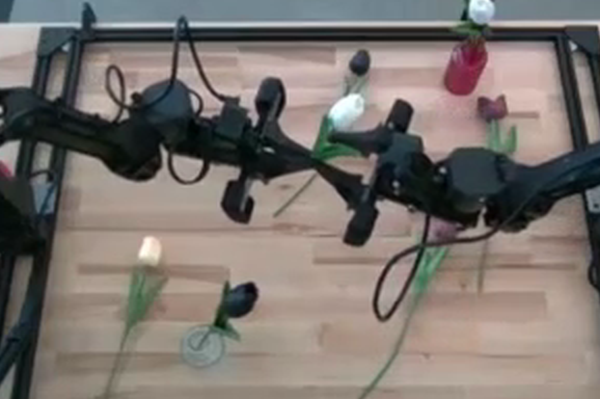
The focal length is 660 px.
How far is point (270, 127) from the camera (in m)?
0.840
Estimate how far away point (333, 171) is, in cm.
80.2
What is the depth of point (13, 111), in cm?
71.7
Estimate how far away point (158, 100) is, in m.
0.796
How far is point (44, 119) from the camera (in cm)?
73.7
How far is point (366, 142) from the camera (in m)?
0.821
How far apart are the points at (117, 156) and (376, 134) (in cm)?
32.8
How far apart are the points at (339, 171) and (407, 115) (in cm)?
11.5
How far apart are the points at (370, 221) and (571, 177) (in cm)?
23.2
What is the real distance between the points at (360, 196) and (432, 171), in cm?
9.4
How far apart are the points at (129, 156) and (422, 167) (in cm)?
36.6
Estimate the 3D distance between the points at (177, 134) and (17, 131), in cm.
18.4
